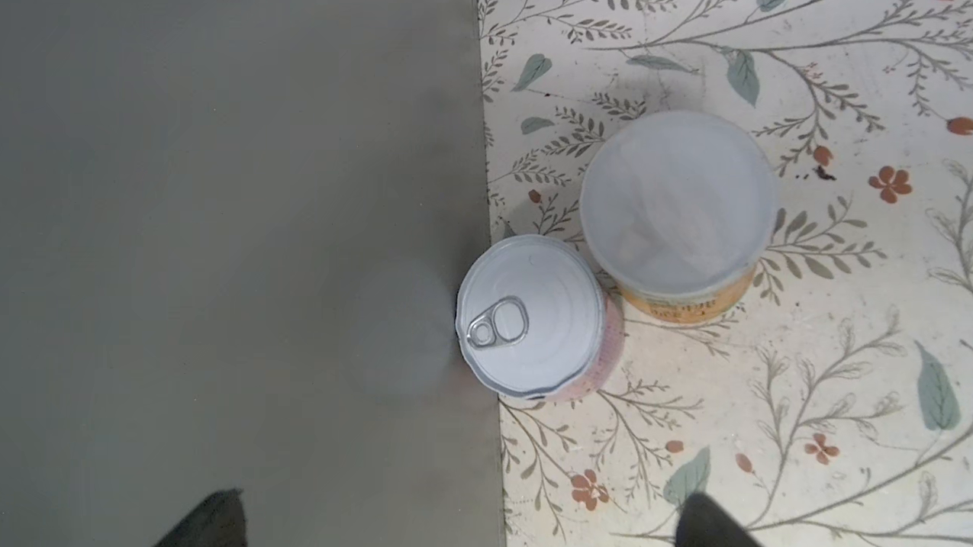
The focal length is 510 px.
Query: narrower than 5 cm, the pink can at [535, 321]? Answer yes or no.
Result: No
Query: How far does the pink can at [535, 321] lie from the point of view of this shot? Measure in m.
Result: About 0.247 m.
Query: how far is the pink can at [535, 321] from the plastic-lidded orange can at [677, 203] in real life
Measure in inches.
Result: Somewhere around 3.2 in.
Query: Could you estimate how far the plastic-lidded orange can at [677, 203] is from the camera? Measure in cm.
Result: 21.1 cm.
